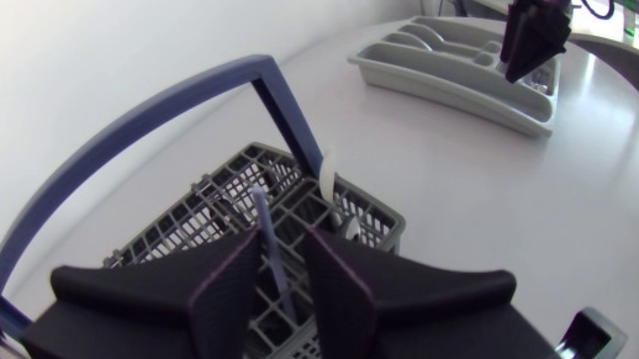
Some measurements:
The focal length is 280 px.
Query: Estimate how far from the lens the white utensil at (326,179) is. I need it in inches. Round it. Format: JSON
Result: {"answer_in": 6}
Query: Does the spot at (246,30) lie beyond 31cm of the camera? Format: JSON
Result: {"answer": true}
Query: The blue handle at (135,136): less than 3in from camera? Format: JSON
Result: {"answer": false}
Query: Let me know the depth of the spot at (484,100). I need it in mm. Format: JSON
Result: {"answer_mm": 319}
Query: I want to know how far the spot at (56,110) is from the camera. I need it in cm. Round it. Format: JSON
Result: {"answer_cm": 33}
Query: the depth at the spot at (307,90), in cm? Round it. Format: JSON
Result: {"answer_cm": 52}
